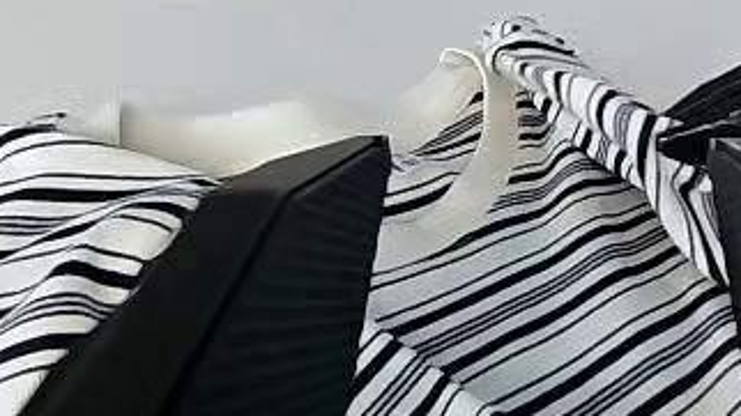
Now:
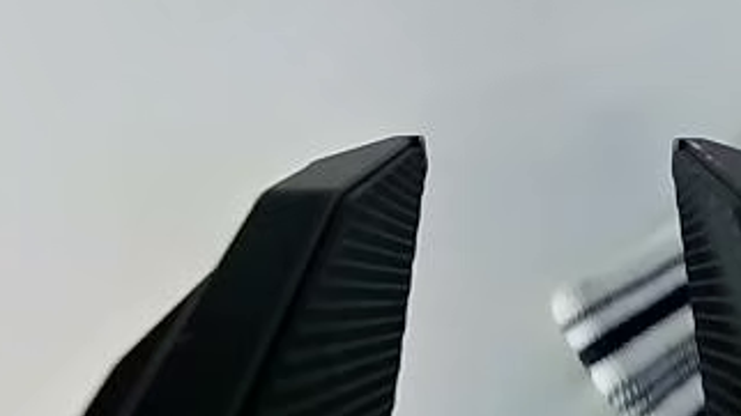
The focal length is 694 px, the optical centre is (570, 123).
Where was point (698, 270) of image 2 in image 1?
on the gripper
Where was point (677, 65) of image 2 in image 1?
out of view
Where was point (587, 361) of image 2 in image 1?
out of view
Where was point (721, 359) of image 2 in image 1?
on the gripper
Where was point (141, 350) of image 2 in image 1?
on the gripper
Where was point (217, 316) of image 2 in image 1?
on the gripper
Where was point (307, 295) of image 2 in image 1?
on the gripper
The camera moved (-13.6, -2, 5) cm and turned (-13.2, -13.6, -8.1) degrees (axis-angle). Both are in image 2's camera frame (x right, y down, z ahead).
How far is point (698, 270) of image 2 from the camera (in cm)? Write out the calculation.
Same point in image 1: it moves with the camera, so can't triangulate
Depth ≈ 9.0 cm
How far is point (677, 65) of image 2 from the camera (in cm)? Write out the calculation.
Same point in image 1: out of view, so can't triangulate
Depth ≈ 16.3 cm
